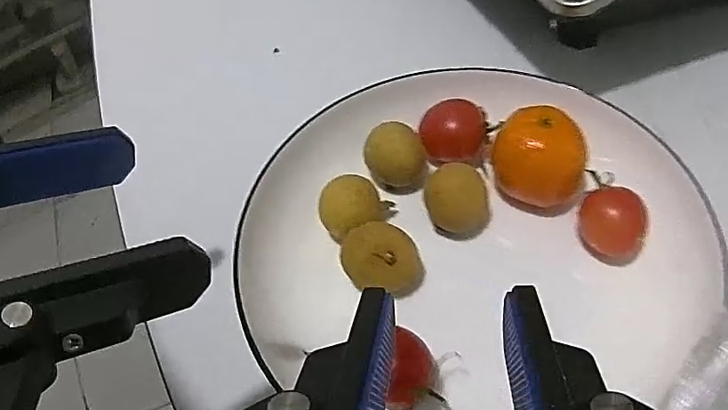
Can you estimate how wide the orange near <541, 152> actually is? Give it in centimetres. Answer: ~3.8 cm
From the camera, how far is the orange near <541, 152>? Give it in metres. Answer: ~0.207 m
